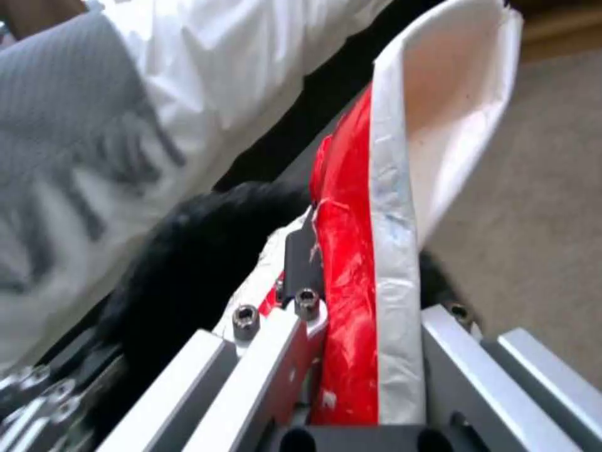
How far into the scene is the point at (53,139), counting from the camera?
1. 67.3 cm
2. 40.5 cm

2.

Are the camera and the point at (595,324) more than 20 cm apart?
1. Yes
2. No

1.

Can you tell me whether the point at (268,42) or the point at (145,96) is closer to the camera?
1. the point at (268,42)
2. the point at (145,96)

2.

Please give distance of the point at (172,150) from the point at (73,262).
1. 3.8 cm
2. 18.3 cm
3. 8.4 cm
4. 1.8 cm

2.

Range to the point at (73,262)?
1. 11.0 cm
2. 26.8 cm
3. 17.2 cm
4. 41.8 cm

4.

Estimate the distance between the camera and the point at (90,84).
1. 69.2 cm
2. 42.9 cm

2.

